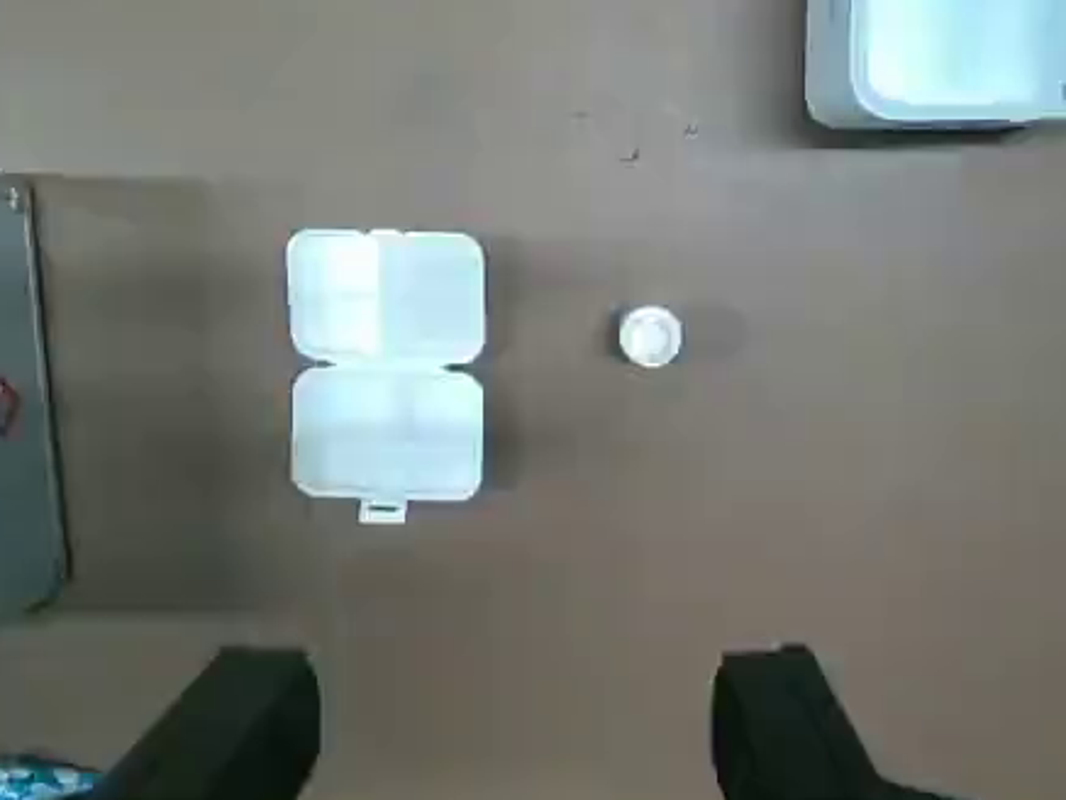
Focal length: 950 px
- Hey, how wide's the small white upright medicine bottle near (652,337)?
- 0.033 m
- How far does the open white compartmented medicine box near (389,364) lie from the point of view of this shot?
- 0.541 m
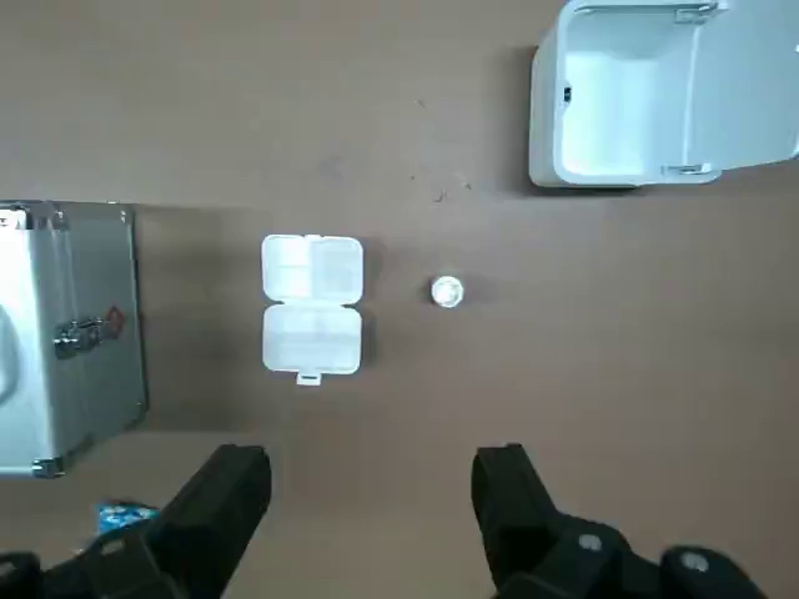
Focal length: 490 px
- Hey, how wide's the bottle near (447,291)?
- 0.034 m
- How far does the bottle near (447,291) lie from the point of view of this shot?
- 0.506 m
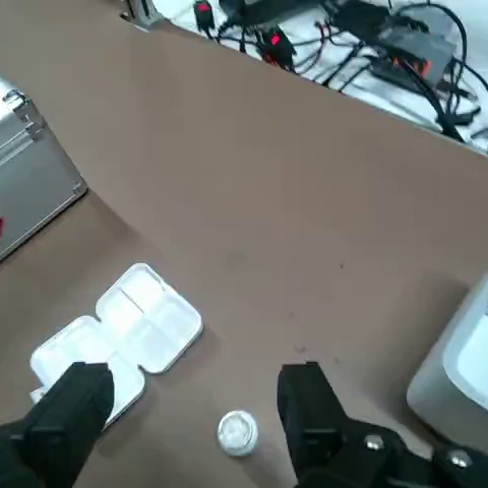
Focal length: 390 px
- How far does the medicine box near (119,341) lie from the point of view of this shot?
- 0.401 m
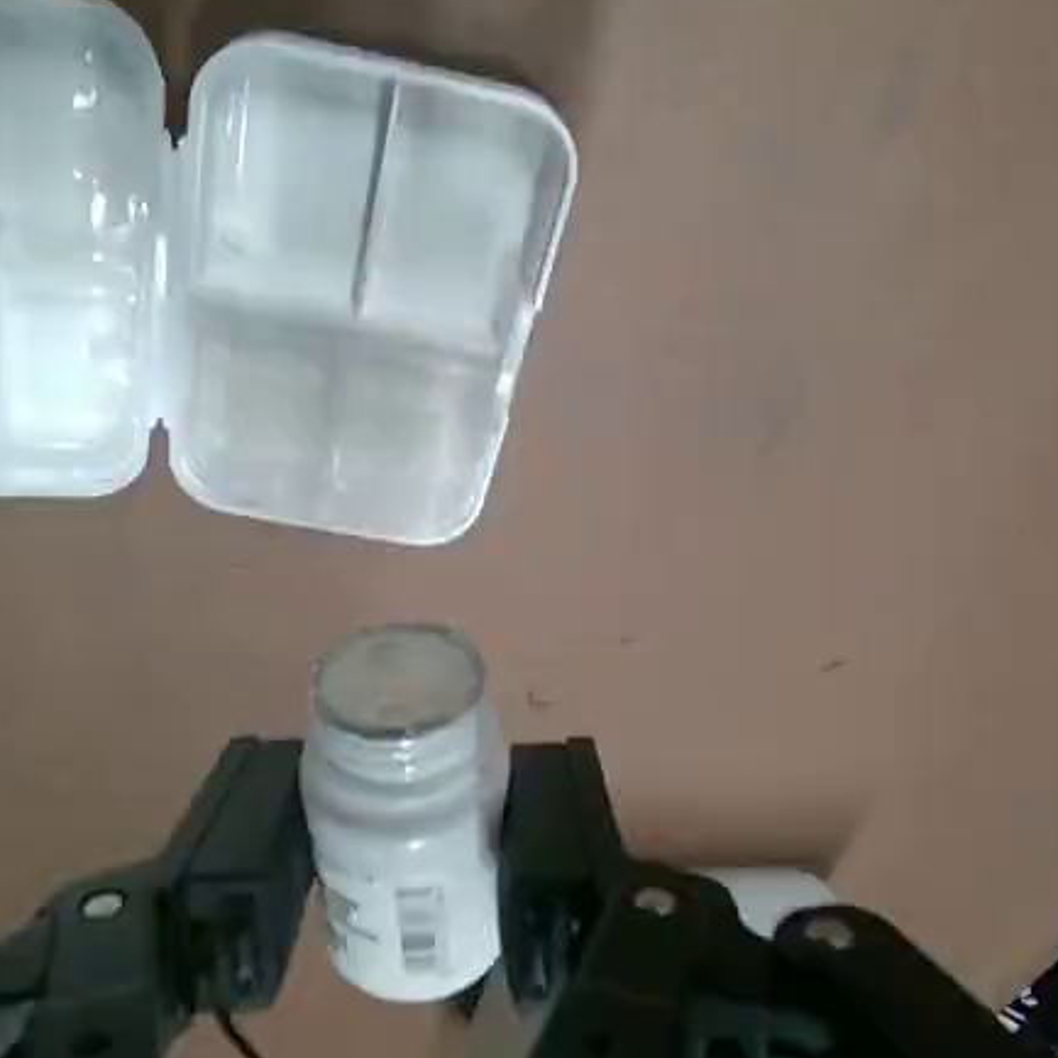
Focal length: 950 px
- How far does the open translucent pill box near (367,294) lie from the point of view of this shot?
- 0.203 m
